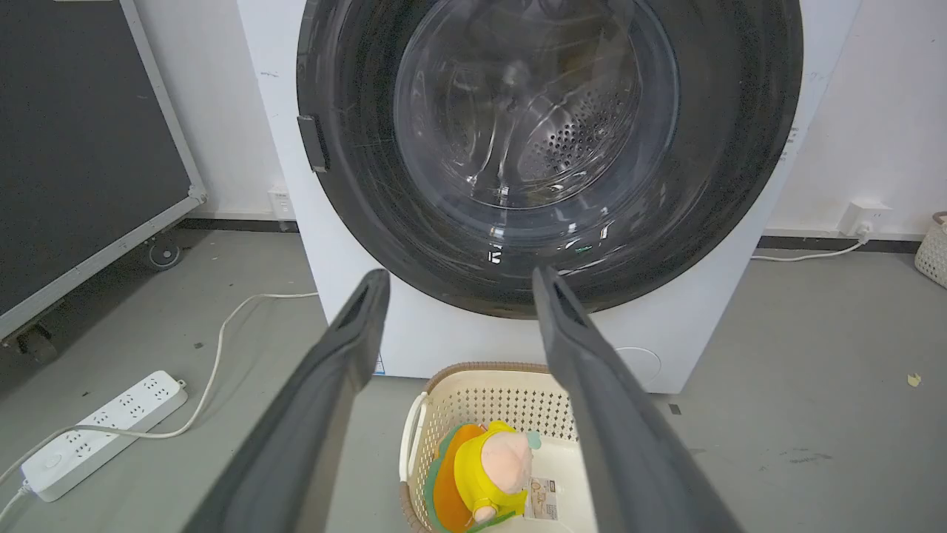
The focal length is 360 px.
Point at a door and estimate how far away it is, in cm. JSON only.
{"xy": [732, 149], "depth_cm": 34.4}
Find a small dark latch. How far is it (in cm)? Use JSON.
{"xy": [314, 143], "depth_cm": 38.8}
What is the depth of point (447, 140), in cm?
44.2
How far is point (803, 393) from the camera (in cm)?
63.7
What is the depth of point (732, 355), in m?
0.716
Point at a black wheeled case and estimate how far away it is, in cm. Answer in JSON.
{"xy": [74, 149], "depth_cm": 73.3}
